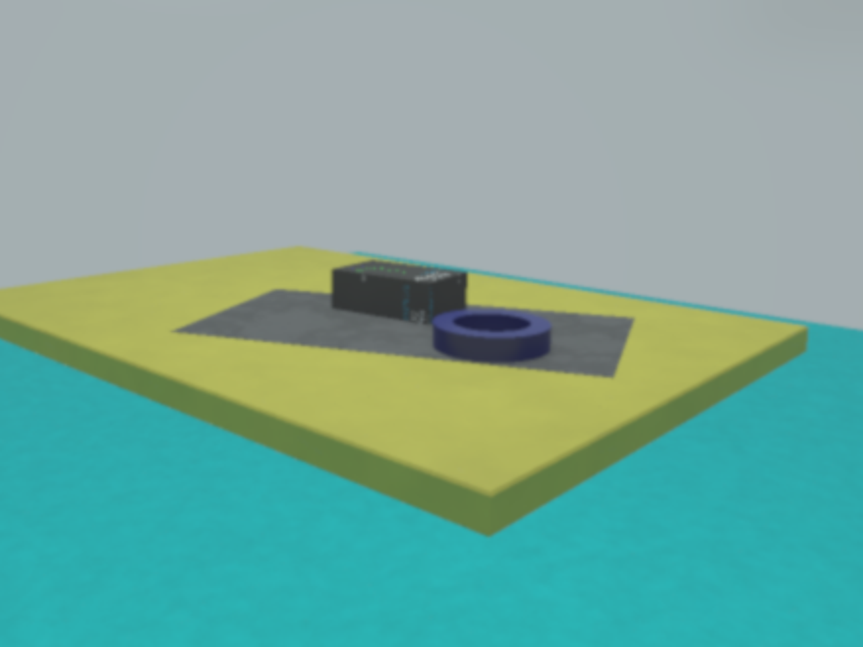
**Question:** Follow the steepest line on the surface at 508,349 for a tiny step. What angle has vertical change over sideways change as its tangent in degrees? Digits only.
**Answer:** 90

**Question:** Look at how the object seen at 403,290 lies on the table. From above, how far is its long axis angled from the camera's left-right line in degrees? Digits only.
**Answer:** 33

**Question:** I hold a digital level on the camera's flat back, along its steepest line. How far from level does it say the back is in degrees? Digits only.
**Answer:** 76

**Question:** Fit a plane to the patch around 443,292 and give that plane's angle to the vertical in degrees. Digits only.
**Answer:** 1

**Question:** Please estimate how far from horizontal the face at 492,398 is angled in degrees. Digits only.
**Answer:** 0

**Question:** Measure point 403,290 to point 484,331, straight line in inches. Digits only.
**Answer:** 4.2

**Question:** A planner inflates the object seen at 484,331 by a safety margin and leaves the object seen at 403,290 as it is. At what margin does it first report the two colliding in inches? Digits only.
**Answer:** 1.7

